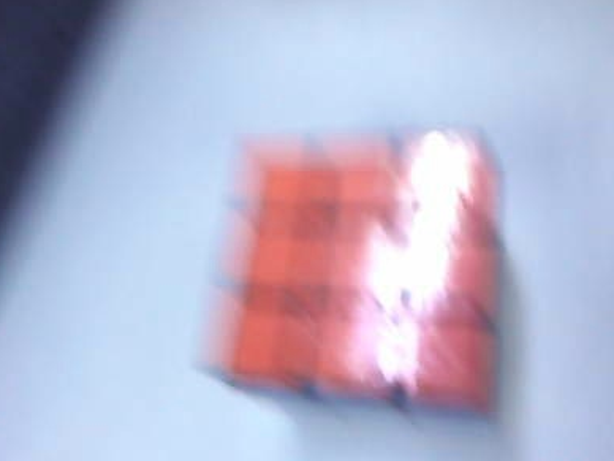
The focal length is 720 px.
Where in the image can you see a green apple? I don't see any green apple in this image.
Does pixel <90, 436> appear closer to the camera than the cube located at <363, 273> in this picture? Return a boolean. false
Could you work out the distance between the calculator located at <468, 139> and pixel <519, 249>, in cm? The camera can't see the calculator from here.
